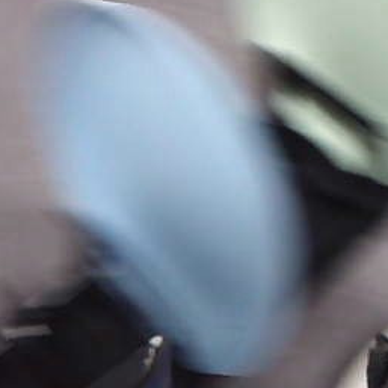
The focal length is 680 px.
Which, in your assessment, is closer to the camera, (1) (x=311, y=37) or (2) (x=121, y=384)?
(2) (x=121, y=384)

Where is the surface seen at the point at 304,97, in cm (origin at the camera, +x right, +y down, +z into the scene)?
(7.3, -6.4, 45.2)

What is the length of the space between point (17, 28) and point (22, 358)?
347 mm

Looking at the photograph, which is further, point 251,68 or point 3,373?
point 251,68

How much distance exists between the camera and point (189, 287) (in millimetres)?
408

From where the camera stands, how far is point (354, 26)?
0.42 m

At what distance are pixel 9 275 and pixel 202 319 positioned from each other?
182mm

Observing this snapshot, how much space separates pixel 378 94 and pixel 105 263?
0.20m

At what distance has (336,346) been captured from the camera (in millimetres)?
412

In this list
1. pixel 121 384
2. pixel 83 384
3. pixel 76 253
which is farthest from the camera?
pixel 76 253

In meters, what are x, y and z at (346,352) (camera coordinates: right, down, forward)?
(0.093, 0.097, 0.408)

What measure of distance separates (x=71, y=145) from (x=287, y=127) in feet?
0.46

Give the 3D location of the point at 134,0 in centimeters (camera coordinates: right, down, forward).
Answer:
(-5.3, -17.7, 64.7)

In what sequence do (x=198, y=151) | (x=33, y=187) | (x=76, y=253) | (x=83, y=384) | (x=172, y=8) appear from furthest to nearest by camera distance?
(x=172, y=8), (x=33, y=187), (x=76, y=253), (x=83, y=384), (x=198, y=151)

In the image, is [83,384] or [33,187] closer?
[83,384]

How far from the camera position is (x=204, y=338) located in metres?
0.39

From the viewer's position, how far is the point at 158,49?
37.1 cm

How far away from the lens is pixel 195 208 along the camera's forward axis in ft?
1.33

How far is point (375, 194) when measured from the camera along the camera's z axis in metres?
0.42

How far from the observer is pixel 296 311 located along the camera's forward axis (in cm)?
43.2

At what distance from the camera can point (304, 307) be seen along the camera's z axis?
432 millimetres

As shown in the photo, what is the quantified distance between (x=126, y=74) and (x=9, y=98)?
9.87 inches

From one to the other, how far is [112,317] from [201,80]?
0.17 meters
